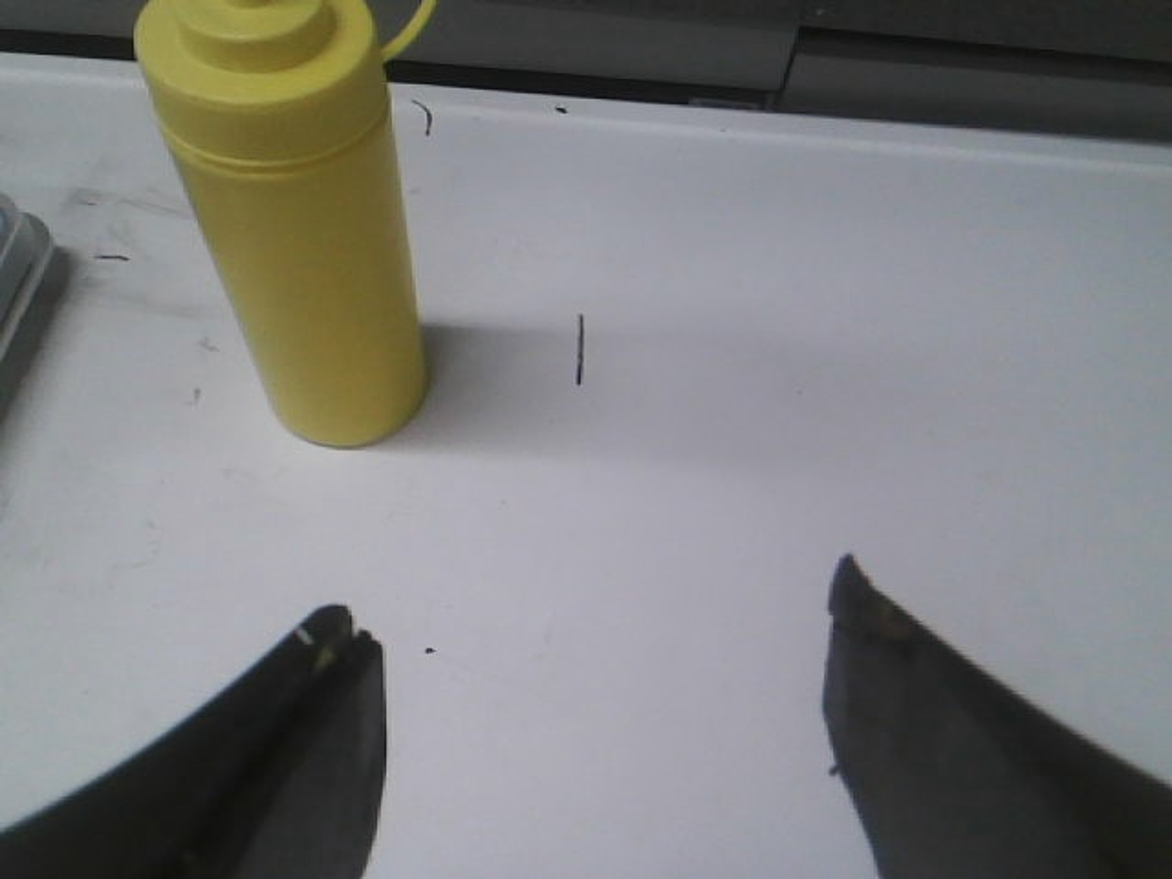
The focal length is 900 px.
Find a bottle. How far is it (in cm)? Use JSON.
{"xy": [266, 86], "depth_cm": 22.3}
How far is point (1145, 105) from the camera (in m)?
0.486
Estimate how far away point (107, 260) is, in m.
0.396
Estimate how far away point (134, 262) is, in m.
0.397
